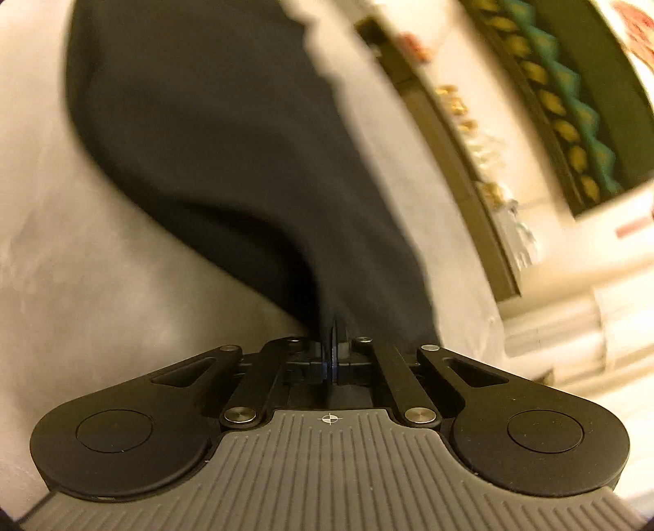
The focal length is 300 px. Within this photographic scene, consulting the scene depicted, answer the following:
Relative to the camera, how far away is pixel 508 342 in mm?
1591

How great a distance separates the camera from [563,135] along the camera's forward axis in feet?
3.985

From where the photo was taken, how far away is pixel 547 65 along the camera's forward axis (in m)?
1.088

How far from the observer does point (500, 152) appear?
143.5 centimetres

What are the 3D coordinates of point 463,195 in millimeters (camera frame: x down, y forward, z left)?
(-334, 1413, -641)

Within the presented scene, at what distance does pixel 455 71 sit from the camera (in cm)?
146.4

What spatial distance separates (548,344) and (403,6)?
225.3 centimetres

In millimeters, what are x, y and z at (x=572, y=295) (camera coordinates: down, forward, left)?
(225, 1580, -1579)

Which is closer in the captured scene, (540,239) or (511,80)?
(511,80)

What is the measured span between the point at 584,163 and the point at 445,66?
3.239 feet

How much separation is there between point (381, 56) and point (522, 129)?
0.931 metres

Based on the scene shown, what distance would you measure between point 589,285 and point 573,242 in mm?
335

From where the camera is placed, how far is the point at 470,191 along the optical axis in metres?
1.388

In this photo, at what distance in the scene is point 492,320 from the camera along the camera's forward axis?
59.2cm

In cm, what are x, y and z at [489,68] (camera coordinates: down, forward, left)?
(-112.1, 135.2, -89.5)

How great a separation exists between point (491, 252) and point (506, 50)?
1.148 meters

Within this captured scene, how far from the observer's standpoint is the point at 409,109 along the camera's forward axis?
1.357 meters

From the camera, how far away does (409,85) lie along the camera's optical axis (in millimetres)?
1510

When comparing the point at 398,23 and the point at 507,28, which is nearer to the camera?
the point at 507,28

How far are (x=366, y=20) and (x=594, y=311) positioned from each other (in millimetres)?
2062

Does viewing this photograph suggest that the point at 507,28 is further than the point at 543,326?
No
